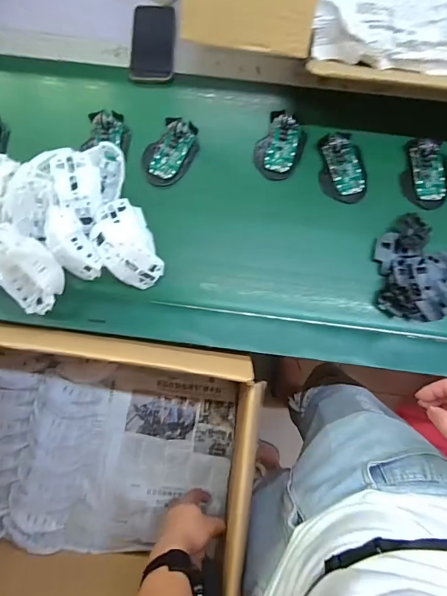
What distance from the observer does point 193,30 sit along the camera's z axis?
1.484 ft

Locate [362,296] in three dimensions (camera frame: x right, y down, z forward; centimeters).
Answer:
(21.0, -0.4, 54.6)

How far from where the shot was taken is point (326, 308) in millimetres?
549

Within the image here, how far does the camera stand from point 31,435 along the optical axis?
0.670 m

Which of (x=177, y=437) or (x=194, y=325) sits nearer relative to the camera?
(x=194, y=325)

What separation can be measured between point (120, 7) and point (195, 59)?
178 millimetres

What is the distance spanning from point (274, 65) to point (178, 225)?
12.57 inches

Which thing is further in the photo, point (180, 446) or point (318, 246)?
point (180, 446)

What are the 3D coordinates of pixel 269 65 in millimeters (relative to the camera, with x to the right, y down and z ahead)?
(78, -393, 587)

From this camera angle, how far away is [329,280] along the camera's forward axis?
1.826ft

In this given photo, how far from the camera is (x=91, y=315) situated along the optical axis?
54.3 centimetres

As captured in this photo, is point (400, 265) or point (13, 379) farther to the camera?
point (13, 379)

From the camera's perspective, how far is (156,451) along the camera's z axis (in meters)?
0.712

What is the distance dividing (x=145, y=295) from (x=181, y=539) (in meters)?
0.350

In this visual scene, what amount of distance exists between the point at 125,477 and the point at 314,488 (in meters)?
0.379

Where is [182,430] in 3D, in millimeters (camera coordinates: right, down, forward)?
(-79, 253, 711)

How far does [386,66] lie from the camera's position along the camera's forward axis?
50.6 cm

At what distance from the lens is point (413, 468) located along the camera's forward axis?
1.535 feet

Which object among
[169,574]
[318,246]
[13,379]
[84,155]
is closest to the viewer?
[169,574]

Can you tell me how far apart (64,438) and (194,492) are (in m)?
0.255

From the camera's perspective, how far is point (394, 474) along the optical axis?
47.2 centimetres

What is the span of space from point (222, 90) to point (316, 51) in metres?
0.164

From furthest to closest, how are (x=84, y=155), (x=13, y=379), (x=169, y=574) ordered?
(x=13, y=379) > (x=84, y=155) > (x=169, y=574)
